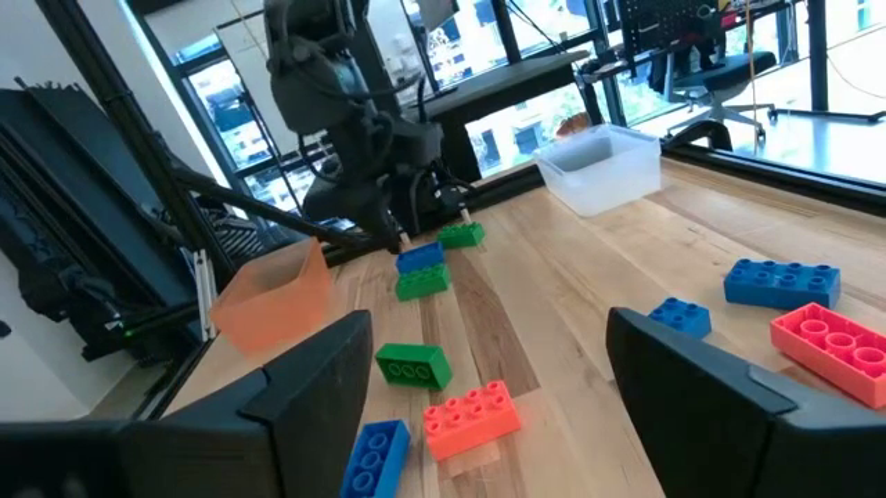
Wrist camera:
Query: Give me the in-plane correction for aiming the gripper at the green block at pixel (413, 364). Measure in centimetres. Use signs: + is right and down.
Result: -4.3, +16.9
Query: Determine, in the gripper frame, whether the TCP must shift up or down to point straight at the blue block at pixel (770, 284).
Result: down
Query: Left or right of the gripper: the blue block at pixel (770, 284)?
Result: right
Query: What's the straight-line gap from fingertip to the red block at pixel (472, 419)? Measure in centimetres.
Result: 22.3
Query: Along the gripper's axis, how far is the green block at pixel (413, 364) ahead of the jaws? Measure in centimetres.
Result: 22.8
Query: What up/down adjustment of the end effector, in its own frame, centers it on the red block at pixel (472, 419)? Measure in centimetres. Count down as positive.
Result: +16.3
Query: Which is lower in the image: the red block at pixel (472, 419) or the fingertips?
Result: the red block at pixel (472, 419)
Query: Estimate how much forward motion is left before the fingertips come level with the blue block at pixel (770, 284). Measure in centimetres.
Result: 20.0
